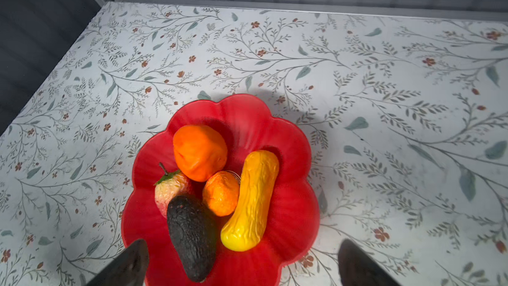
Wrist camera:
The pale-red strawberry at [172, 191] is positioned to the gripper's left.
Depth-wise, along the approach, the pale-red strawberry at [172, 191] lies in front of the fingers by 14.4 cm.
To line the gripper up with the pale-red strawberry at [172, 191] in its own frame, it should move 8.9 cm left and 9.4 cm down.
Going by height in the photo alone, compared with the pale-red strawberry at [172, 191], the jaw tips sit lower.
